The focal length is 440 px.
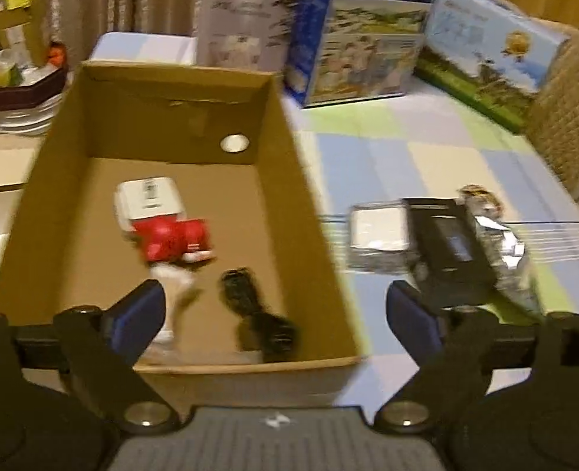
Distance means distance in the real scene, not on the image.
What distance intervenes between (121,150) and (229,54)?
8.69 inches

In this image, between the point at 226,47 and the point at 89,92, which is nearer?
the point at 89,92

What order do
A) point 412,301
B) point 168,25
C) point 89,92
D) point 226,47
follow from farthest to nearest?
1. point 168,25
2. point 226,47
3. point 89,92
4. point 412,301

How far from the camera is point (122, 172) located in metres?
0.482

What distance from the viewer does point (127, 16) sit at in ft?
4.669

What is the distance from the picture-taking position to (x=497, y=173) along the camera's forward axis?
0.648 m

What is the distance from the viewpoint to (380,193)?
0.558 m

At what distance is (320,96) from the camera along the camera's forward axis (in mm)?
653

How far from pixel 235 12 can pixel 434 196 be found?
37.0cm

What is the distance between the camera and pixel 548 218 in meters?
0.596

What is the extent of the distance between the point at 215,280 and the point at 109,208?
5.60 inches

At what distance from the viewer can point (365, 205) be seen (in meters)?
0.492

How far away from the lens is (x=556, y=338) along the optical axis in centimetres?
8.1

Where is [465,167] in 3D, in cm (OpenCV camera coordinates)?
(27.4, -10.0, 64.2)

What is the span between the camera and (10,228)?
0.243m

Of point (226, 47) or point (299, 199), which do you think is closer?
point (299, 199)

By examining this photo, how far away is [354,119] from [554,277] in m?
0.383

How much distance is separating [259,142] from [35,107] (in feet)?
2.695

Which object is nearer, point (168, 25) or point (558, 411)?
point (558, 411)

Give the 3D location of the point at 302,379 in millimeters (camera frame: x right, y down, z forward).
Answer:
(7, 81, 237)

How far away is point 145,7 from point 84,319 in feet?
5.292

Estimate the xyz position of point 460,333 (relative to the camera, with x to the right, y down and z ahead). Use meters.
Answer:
(0.037, 0.022, 0.089)

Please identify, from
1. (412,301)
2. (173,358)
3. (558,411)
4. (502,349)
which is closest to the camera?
(558,411)
